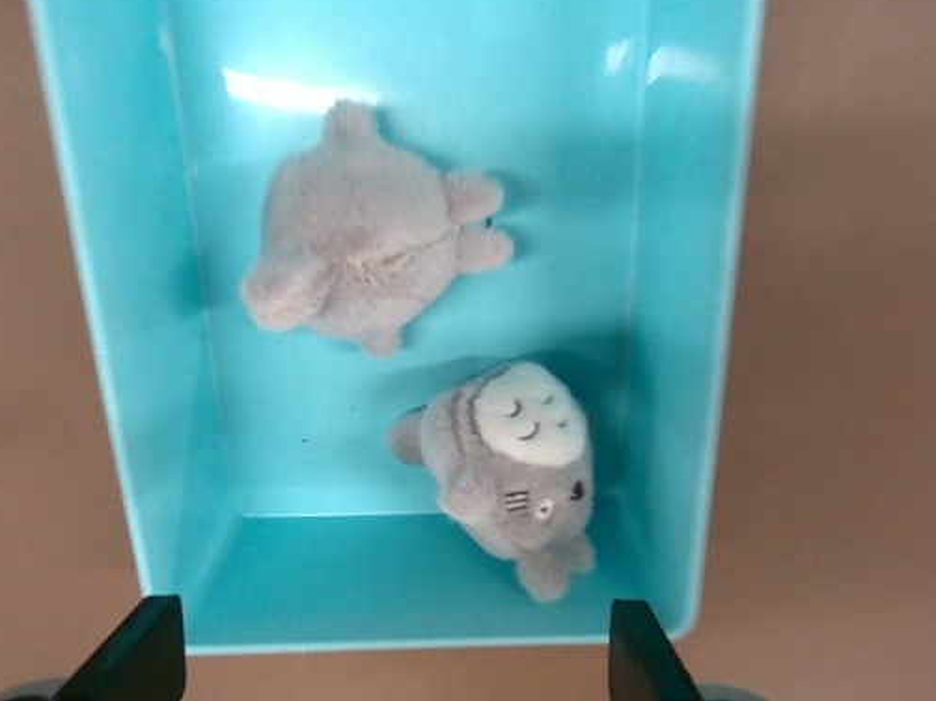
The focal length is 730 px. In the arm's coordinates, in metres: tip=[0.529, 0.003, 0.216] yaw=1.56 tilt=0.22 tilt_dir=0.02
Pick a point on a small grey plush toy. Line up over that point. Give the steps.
Small grey plush toy: pixel (500, 439)
Where the gripper would land: (418, 357)
Error right in the picture ≈ 0.038 m
Error up in the picture ≈ -0.021 m
Picture right, in the arm's axes = (cos(yaw), sin(yaw)) = (cos(1.56), sin(1.56)) = (0.011, 1.000)
Picture up, in the arm's axes = (-sin(yaw), cos(yaw)) = (-1.000, 0.011)
Move = error right × picture right + error up × picture up = 0.038 × (0.011, 1.000) + (-0.021) × (-1.000, 0.011) = (0.021, 0.038) m
Goal = tip + move = (0.529, 0.003) + (0.021, 0.038) = (0.550, 0.041) m
Length of the move = √(0.021² + 0.038²) = 0.043 m
Lined up before moving (within 0.02 m)? 0.043 ≥ 0.02, so no
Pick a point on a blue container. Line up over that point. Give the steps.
Blue container: pixel (567, 53)
Where the gripper would land: (418, 357)
Error right in the picture ≈ 0.073 m
Error up in the picture ≈ 0.147 m
Picture right, in the arm's axes = (cos(yaw), sin(yaw)) = (cos(1.56), sin(1.56)) = (0.011, 1.000)
Picture up, in the arm's axes = (-sin(yaw), cos(yaw)) = (-1.000, 0.011)
Move = error right × picture right + error up × picture up = 0.073 × (0.011, 1.000) + 0.147 × (-1.000, 0.011) = (-0.146, 0.075) m
Goal = tip + move = (0.529, 0.003) + (-0.146, 0.075) = (0.383, 0.078) m
Length of the move = √((-0.146)² + 0.075²) = 0.164 m
Lined up before moving (within 0.02 m)? 0.164 ≥ 0.02, so no
